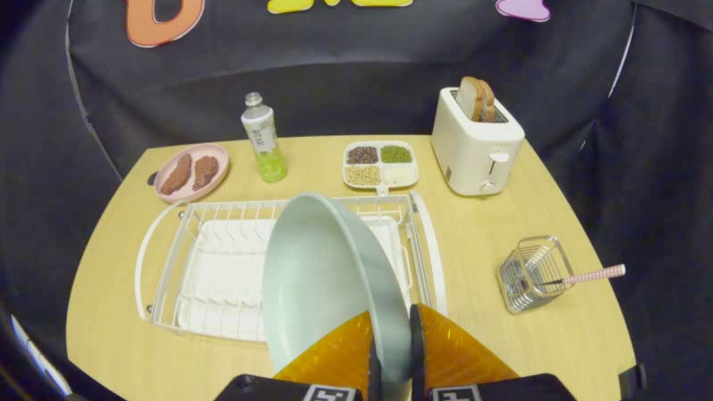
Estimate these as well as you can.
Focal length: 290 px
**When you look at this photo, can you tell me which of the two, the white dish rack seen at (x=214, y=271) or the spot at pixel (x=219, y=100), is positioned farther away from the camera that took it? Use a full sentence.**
Of the white dish rack seen at (x=214, y=271) and the spot at pixel (x=219, y=100), the one with the larger depth is the spot at pixel (x=219, y=100).

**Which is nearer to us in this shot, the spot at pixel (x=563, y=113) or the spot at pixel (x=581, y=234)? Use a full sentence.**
Measured from the camera, the closer of the spot at pixel (x=563, y=113) and the spot at pixel (x=581, y=234) is the spot at pixel (x=581, y=234).

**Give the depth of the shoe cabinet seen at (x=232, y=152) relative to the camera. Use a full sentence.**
I can't find the shoe cabinet in this picture.

